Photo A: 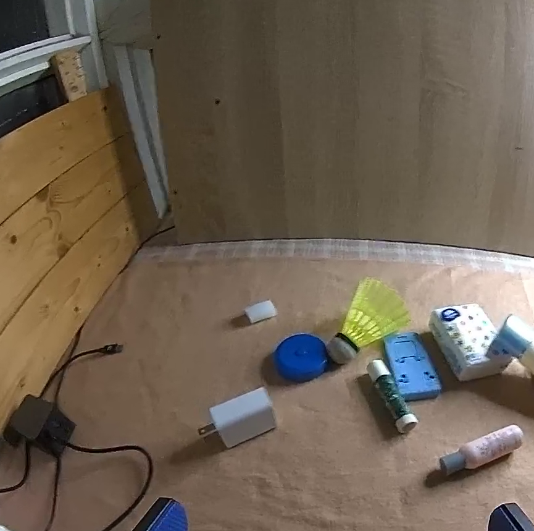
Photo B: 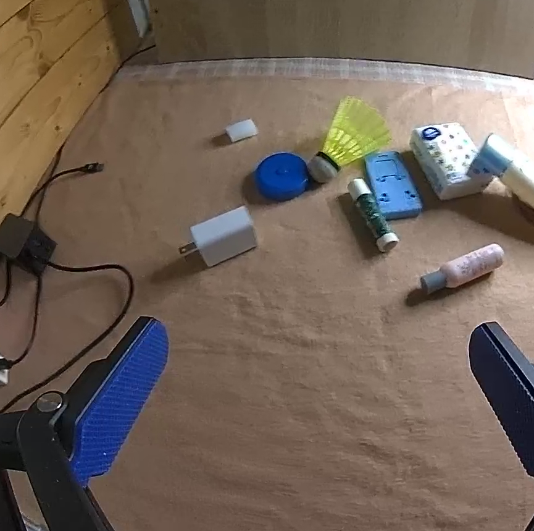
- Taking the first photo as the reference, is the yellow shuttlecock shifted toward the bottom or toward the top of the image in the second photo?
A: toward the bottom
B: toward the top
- B: toward the top
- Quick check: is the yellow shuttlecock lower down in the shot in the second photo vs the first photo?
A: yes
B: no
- B: no
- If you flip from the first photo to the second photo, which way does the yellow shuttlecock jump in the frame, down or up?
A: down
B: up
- B: up
